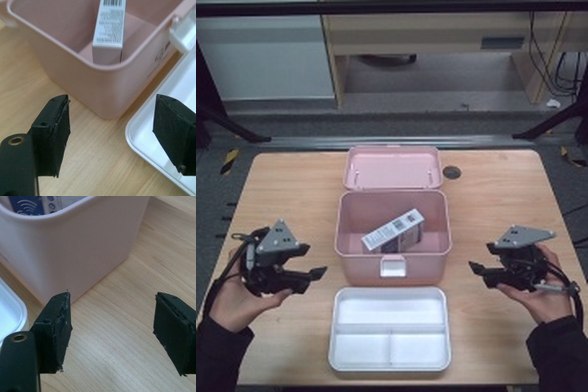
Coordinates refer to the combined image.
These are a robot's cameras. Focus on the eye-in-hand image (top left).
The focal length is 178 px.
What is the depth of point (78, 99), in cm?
27.2
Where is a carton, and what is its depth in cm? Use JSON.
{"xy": [109, 28], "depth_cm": 21.5}
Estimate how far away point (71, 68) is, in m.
0.183
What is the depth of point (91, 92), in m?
0.200
